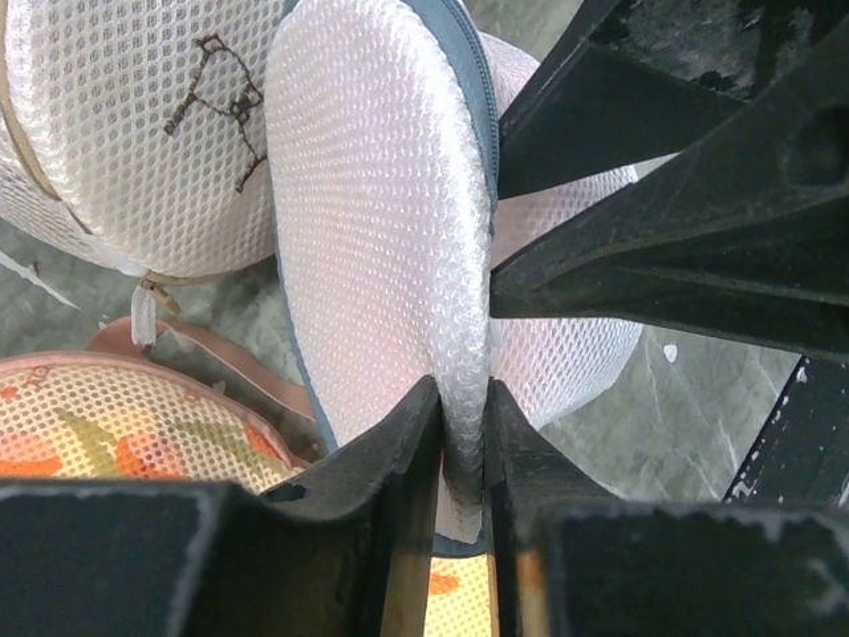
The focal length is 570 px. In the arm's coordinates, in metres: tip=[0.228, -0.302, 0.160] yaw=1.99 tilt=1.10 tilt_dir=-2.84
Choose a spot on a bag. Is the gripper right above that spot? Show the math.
Bag: pixel (97, 96)
Spot straight below the gripper: (411, 413)
Error right in the picture ≈ -0.111 m
Error up in the picture ≈ 0.090 m
Picture right, in the arm's axes = (cos(yaw), sin(yaw)) = (cos(1.99), sin(1.99)) = (-0.407, 0.913)
Picture up, in the arm's axes = (-sin(yaw), cos(yaw)) = (-0.913, -0.407)
Move = error right · picture right + error up · picture up = -0.111 · (-0.407, 0.913) + 0.090 · (-0.913, -0.407) = (-0.037, -0.138) m
Goal = tip + move = (0.228, -0.302) + (-0.037, -0.138) = (0.191, -0.440) m
Distance to move = √((-0.037)² + (-0.138)²) = 0.143 m
Lined up (within 0.02 m)? 0.143 ≥ 0.02, so no
